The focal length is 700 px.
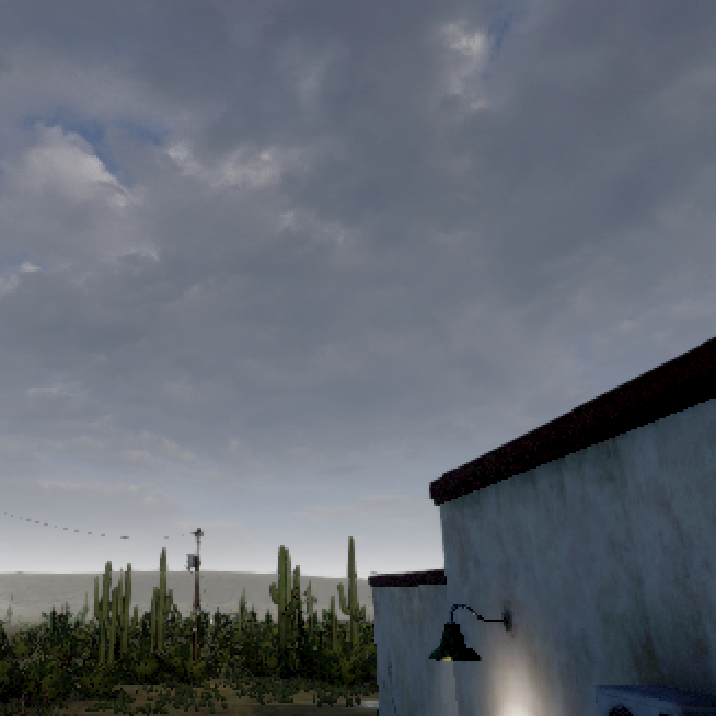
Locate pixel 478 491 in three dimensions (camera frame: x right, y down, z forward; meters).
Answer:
(1.11, 1.33, 7.27)

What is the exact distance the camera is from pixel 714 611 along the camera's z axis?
404cm

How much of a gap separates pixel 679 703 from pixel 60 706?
29178 millimetres

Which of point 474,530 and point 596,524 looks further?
point 474,530

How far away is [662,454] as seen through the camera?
4.47 m

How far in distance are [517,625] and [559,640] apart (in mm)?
740

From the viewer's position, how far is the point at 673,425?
14.3ft

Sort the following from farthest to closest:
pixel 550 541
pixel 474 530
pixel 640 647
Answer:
pixel 474 530
pixel 550 541
pixel 640 647

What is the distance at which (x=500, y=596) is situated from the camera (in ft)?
22.1

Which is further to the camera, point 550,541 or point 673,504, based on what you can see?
point 550,541

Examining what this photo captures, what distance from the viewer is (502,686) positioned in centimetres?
666

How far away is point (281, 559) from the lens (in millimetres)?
45325

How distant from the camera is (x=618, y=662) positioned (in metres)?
4.90

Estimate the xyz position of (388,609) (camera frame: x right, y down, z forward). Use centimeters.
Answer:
(54, 597, 1706)

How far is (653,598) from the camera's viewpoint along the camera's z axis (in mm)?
4546

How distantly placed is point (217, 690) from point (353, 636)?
2761cm

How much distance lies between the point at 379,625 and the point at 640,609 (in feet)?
46.6

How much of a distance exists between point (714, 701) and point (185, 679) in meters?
36.9

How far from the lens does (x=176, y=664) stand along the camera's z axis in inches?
1587

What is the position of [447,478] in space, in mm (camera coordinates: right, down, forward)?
(884, 1313, 7876)

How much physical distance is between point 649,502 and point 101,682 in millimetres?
31676

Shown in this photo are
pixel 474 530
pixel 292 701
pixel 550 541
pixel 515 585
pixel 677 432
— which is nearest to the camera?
pixel 677 432

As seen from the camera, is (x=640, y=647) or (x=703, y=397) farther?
(x=640, y=647)
